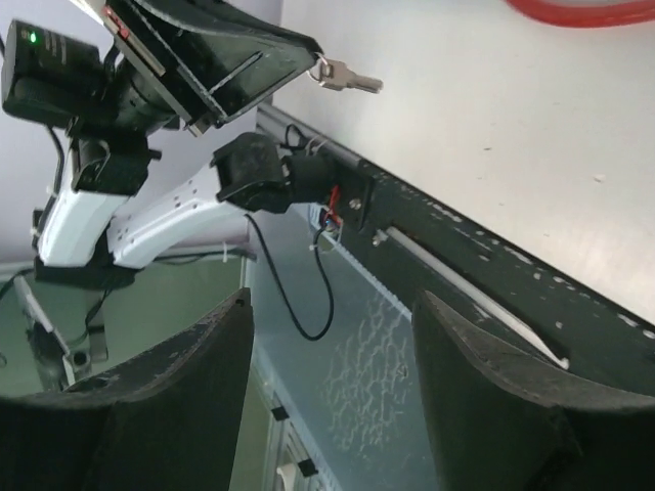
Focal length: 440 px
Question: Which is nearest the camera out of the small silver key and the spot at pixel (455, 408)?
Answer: The spot at pixel (455, 408)

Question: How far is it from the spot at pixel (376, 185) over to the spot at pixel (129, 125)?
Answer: 26.3 cm

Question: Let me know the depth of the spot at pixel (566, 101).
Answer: 30.1 cm

